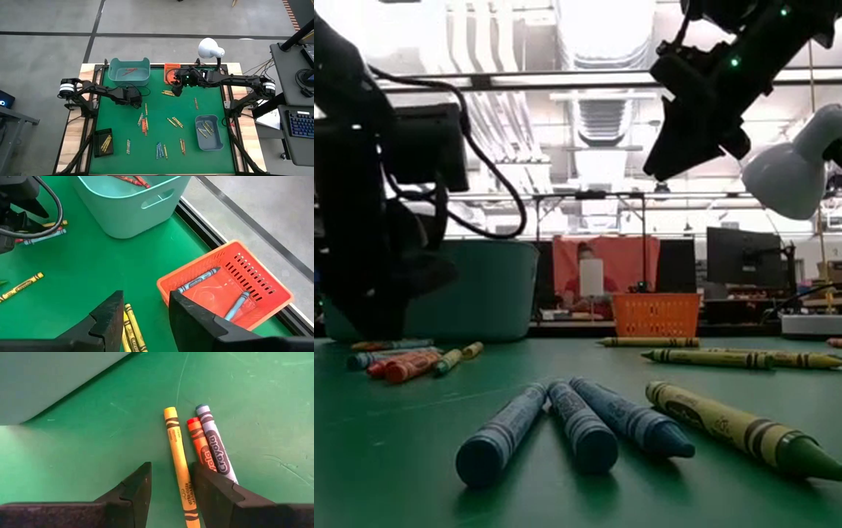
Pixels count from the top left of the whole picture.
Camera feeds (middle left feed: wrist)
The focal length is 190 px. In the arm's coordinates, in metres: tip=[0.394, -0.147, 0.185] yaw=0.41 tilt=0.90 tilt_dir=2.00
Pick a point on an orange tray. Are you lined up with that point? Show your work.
Orange tray: at (225, 291)
Spot straight below the gripper: (142, 346)
Error right in the image ≈ 0.138 m
Error up in the image ≈ 0.083 m
Image right, in the arm's axes = (cos(yaw), sin(yaw)) = (cos(0.41), sin(0.41)) = (0.917, 0.399)
Image up, in the arm's axes = (-sin(yaw), cos(yaw)) = (-0.399, 0.917)
Move = error right × image right + error up × image up = 0.138 × (0.917, 0.399) + 0.083 × (-0.399, 0.917) = (0.093, 0.131) m
New position = tip + move = (0.394, -0.147) + (0.093, 0.131) = (0.487, -0.016) m
Distance to move = √(0.093² + 0.131²) = 0.161 m
Lined up (within 0.02 m)? 0.161 ≥ 0.02, so no
